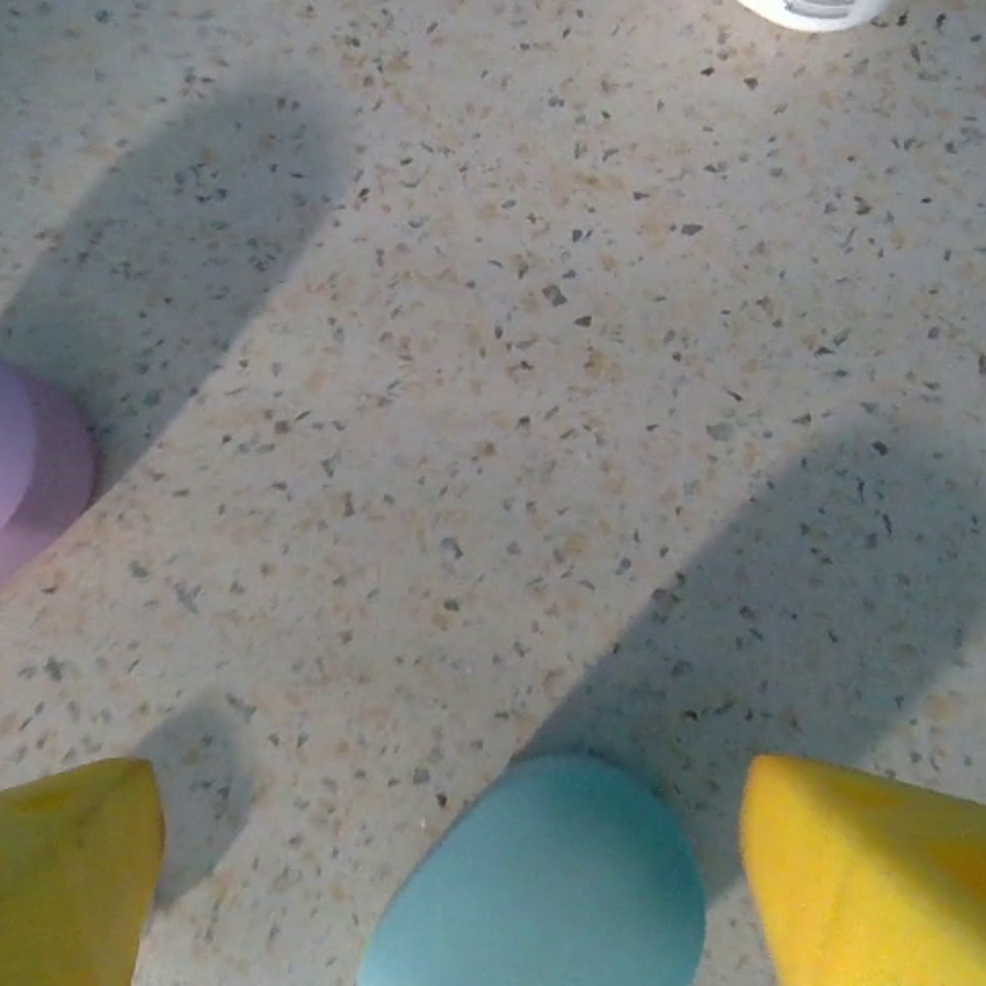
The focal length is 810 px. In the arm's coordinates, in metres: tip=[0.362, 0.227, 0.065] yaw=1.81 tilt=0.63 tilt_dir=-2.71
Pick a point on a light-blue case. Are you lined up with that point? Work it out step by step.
Light-blue case: pixel (533, 882)
Where the gripper would land, going straight down: (492, 738)
Error right in the image ~ 0.008 m
Error up in the image ~ -0.017 m
Image right, in the arm's axes = (cos(yaw), sin(yaw)) = (cos(1.81), sin(1.81)) = (-0.237, 0.972)
Image up, in the arm's axes = (-sin(yaw), cos(yaw)) = (-0.972, -0.237)
Move = error right * image right + error up * image up = 0.008 * (-0.237, 0.972) + (-0.017) * (-0.972, -0.237) = (0.015, 0.012) m
Target = tip + move = (0.362, 0.227) + (0.015, 0.012) = (0.377, 0.239) m
Distance to move = sqrt(0.015**2 + 0.012**2) = 0.019 m
Lined up (within 0.02 m)? 0.019 < 0.02, so yes
